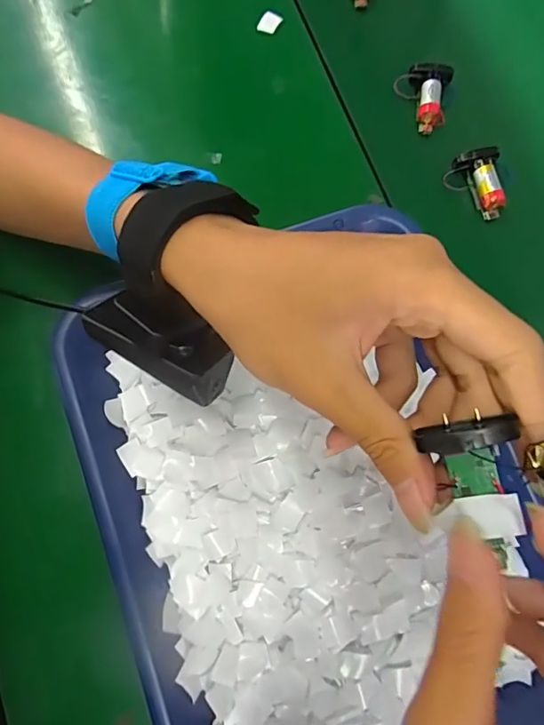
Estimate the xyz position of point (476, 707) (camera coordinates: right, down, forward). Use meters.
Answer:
(0.056, 0.095, 0.139)

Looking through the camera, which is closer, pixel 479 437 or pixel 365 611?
pixel 479 437

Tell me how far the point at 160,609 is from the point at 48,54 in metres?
0.413

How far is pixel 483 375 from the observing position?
0.560ft

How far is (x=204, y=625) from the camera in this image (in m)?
0.294

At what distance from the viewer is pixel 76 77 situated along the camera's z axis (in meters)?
0.394

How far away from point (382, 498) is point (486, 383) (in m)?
0.159

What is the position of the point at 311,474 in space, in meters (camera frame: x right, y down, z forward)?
(0.025, 0.071, 0.318)

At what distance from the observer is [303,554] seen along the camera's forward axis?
0.304 m

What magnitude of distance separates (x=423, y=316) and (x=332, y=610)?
0.213 m

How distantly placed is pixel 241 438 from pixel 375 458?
15.5 centimetres

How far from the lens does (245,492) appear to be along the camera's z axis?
314 millimetres

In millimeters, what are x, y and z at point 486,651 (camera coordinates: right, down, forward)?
(60, 81, 141)

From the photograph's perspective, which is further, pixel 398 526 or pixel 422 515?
pixel 398 526

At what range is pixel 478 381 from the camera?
172mm

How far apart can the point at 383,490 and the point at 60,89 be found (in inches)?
14.99

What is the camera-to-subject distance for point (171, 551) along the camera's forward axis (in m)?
0.305

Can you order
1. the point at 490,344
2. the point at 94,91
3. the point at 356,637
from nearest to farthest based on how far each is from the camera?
the point at 490,344
the point at 356,637
the point at 94,91

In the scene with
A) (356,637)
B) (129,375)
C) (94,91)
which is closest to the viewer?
(356,637)

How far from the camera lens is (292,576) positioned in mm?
301

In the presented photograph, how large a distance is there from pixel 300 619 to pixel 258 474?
0.088 m

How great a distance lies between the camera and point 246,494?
0.314 metres

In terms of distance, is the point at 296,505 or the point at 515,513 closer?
the point at 515,513
